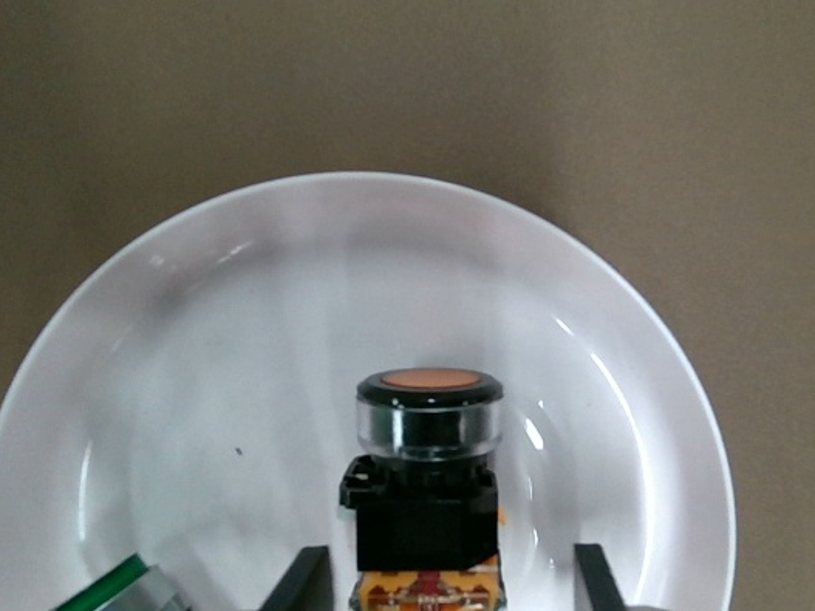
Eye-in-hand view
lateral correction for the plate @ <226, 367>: left
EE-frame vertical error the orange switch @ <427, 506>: up 0.029 m
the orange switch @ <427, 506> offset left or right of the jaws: left 0.003 m
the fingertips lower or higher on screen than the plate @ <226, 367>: lower
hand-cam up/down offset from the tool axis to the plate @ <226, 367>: up 0.056 m
